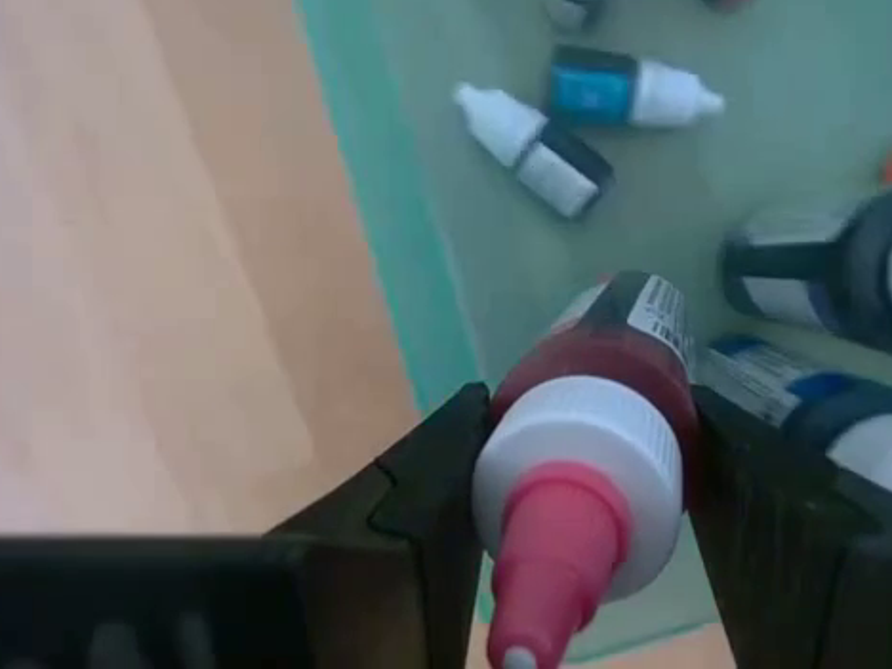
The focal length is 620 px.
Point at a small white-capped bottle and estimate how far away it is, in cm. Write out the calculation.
Location: (555, 164)
Edge pixels: (456, 88), (598, 198)
Size in the image = sqrt((598 - 456)**2 + (198 - 88)**2) = 180 px
Real size ~ 5.1 cm
Distance = focal length * real size / size in the image = 620 * 5.1 / 180 = 17.6 cm
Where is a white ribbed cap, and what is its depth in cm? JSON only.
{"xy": [582, 420], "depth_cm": 7.4}
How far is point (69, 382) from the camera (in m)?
0.186
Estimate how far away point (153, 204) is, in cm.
18.2
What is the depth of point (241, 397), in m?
0.187
